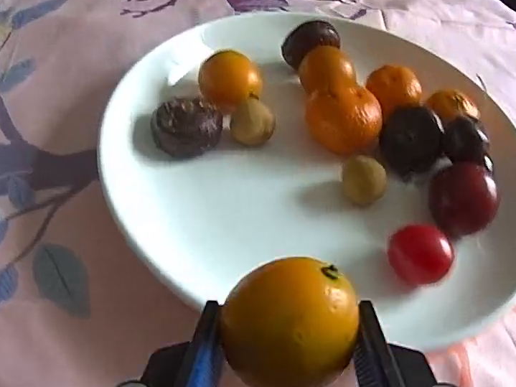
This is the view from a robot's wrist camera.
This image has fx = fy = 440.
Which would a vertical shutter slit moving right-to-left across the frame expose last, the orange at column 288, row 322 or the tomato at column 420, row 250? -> The orange
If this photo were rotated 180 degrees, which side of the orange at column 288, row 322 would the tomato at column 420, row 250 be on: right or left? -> Left
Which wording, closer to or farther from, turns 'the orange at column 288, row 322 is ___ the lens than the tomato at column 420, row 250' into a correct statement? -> Closer to
